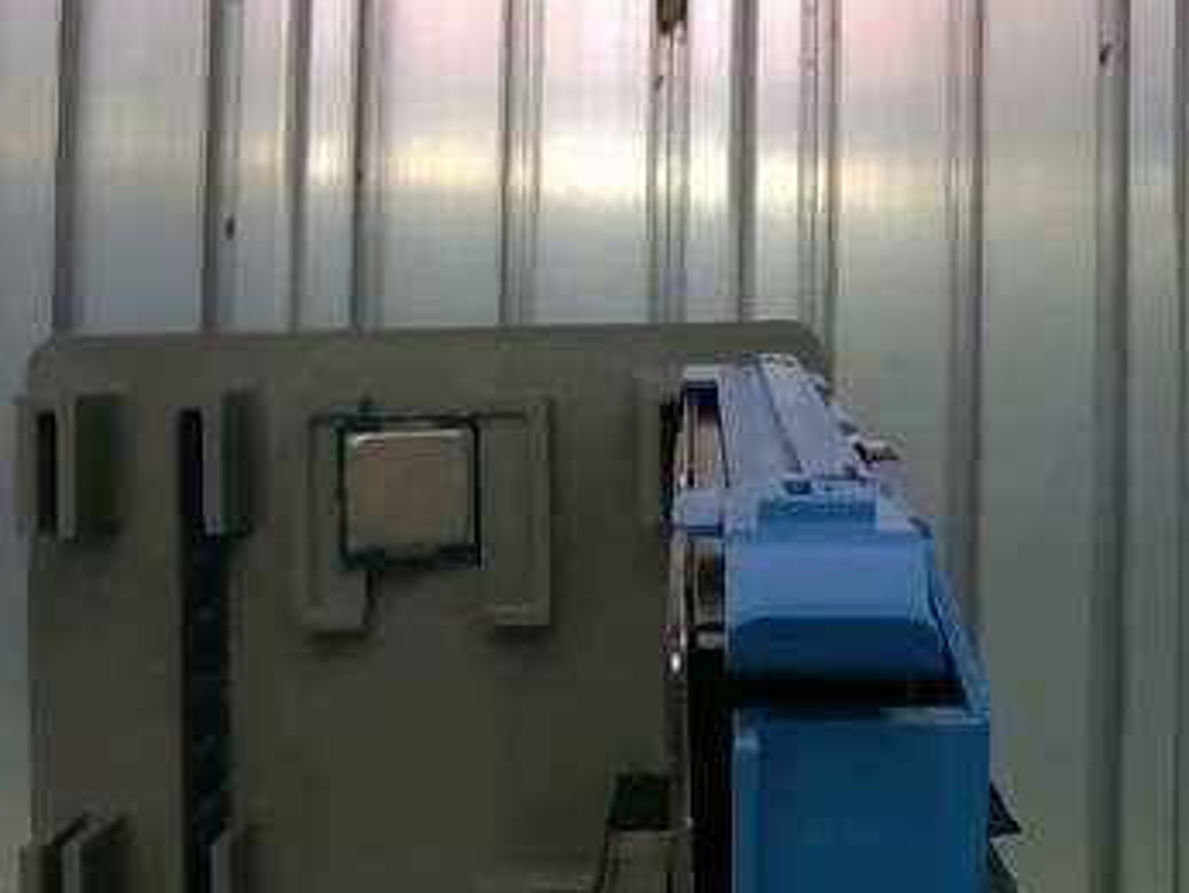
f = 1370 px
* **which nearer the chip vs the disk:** the disk
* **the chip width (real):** 3.3 cm
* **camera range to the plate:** 35.3 cm
